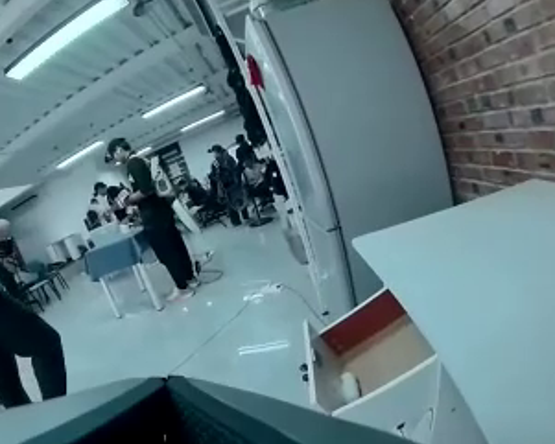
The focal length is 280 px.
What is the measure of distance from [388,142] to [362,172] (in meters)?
0.147

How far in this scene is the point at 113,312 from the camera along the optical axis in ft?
8.385

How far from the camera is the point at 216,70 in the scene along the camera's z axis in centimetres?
436.8

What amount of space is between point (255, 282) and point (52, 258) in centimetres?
356.8

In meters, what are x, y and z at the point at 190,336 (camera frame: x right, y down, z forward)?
(-0.578, 0.823, 1.818)

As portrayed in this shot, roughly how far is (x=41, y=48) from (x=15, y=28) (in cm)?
26.3

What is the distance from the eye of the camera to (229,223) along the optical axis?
481.9 cm

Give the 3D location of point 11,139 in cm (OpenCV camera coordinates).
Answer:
(-380.6, -139.7, 280.4)

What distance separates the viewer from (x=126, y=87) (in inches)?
139.94

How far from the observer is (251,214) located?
15.847ft

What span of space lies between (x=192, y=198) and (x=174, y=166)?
0.667 meters

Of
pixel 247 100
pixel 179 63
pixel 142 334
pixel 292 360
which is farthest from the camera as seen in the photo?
pixel 179 63

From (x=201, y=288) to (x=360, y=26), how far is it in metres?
2.422

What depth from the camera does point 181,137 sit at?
4448 mm

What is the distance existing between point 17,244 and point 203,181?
139.30 inches

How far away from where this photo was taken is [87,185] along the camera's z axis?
352.4 cm

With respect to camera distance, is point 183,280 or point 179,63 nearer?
point 183,280

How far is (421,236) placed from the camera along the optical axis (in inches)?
26.08

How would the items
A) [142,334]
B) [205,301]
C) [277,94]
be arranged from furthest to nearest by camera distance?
[205,301]
[142,334]
[277,94]

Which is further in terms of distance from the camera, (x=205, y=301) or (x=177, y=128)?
(x=177, y=128)

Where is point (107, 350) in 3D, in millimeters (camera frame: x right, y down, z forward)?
(-1294, 1060, 1786)

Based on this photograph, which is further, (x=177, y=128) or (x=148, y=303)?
(x=177, y=128)

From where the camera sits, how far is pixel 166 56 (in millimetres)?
3100
